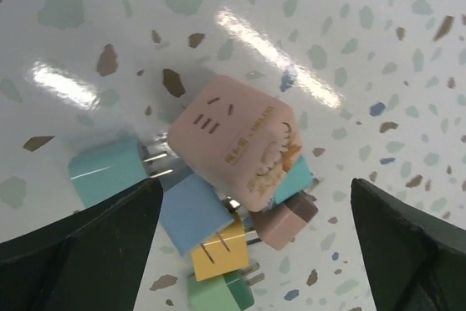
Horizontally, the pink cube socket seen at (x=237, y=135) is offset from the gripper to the left.
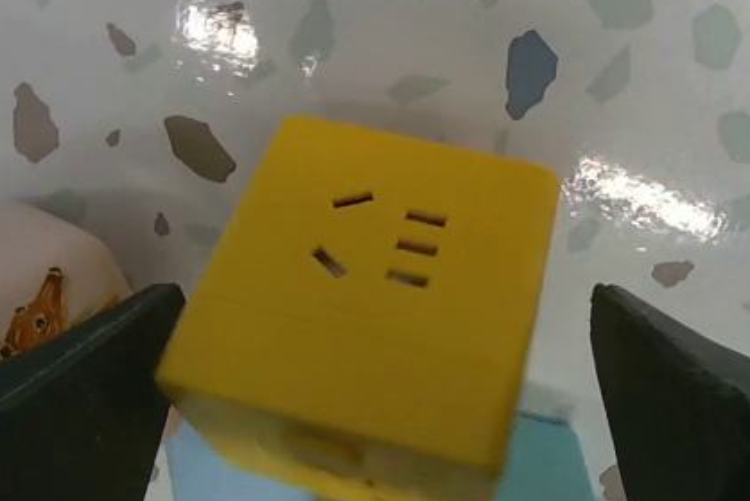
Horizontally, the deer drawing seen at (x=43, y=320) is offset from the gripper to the left.
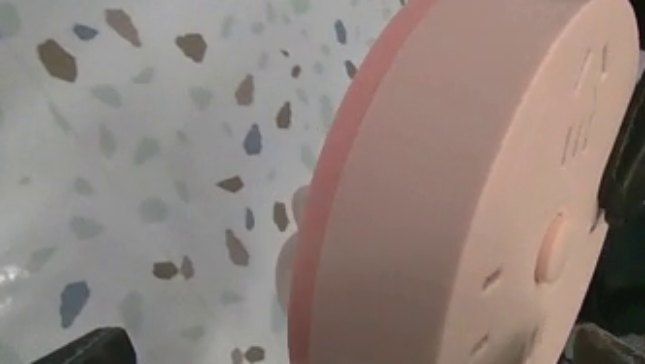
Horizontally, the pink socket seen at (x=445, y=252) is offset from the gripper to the right.
